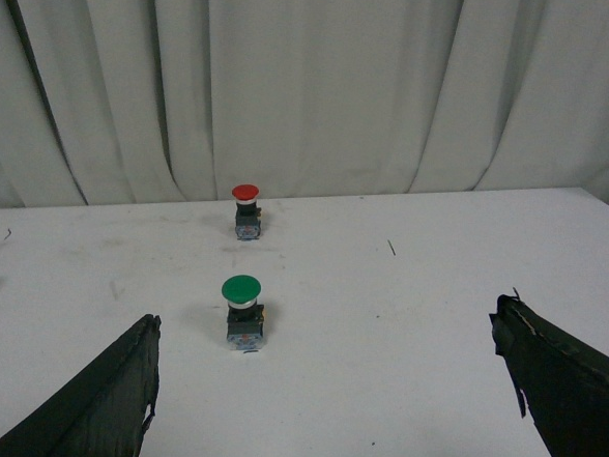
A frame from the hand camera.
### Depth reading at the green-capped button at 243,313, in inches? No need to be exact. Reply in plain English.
Maybe 16 inches.

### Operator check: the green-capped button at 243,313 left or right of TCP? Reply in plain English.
Left, judging by the image.

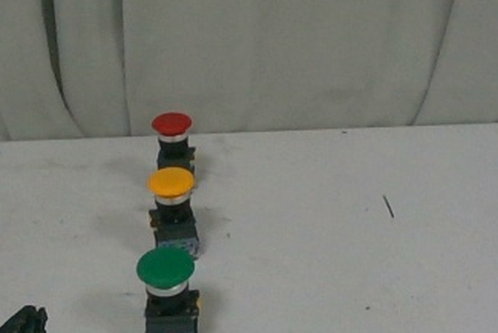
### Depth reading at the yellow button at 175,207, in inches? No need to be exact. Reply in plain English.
Maybe 20 inches.

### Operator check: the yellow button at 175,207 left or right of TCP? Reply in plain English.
Left, judging by the image.

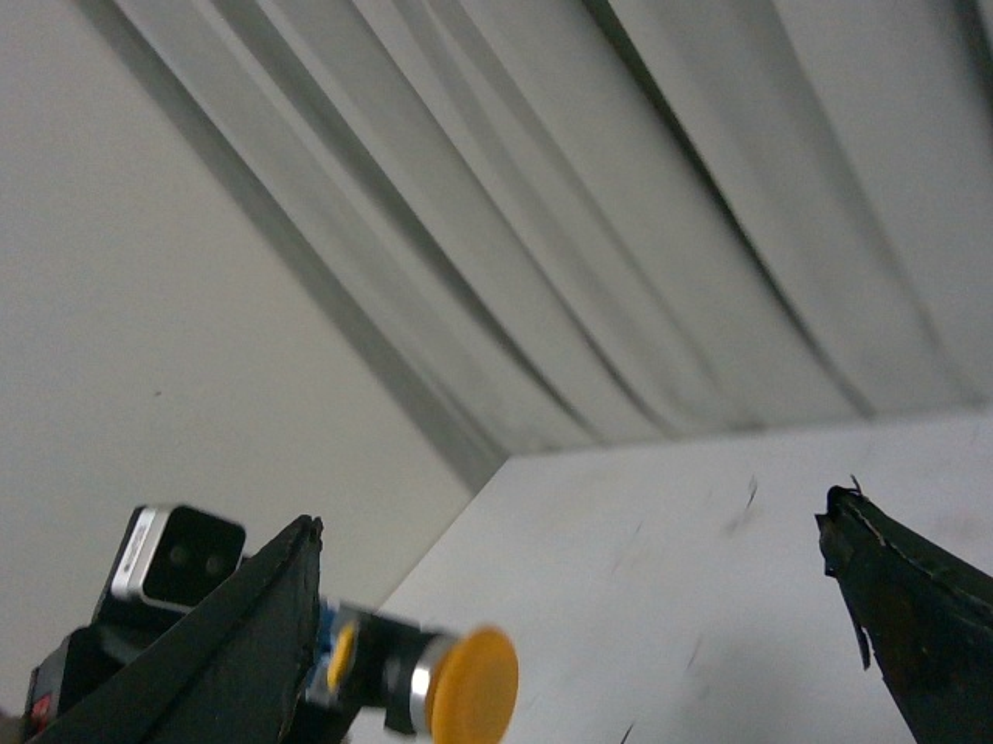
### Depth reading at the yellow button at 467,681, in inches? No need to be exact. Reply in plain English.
Maybe 7 inches.

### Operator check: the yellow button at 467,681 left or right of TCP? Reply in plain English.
Left, judging by the image.

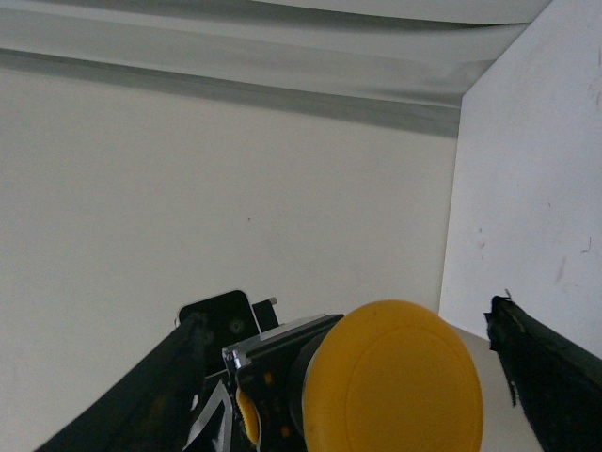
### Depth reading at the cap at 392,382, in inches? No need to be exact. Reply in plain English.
Maybe 3 inches.

